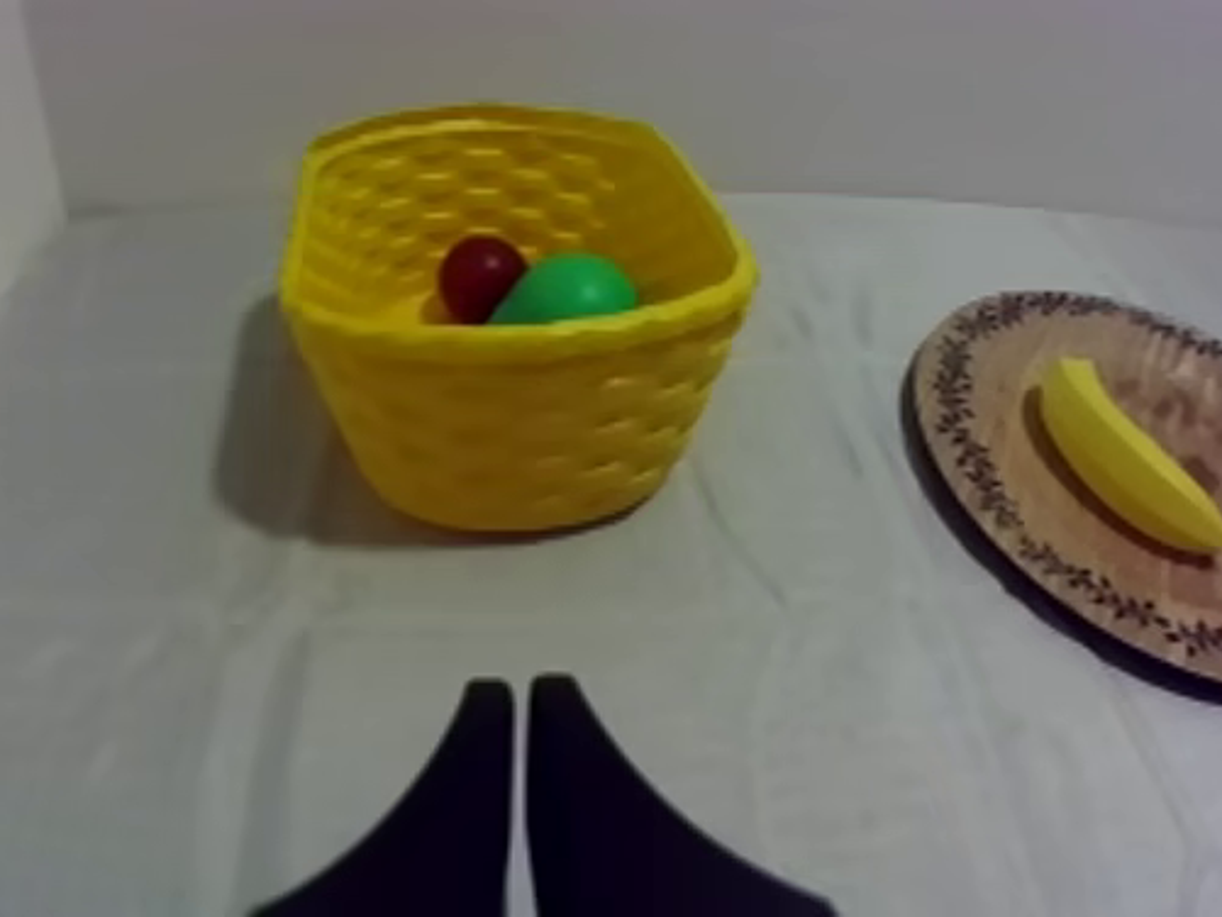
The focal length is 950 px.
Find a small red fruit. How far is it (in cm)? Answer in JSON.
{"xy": [479, 271], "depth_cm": 48.1}
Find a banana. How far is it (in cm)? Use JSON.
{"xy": [1130, 459], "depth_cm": 36.2}
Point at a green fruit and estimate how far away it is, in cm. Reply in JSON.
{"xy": [562, 291], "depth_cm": 42.0}
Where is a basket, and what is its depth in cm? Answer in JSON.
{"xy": [508, 415], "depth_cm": 33.5}
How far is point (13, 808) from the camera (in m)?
0.293
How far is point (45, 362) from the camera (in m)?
0.528
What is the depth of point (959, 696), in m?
0.311
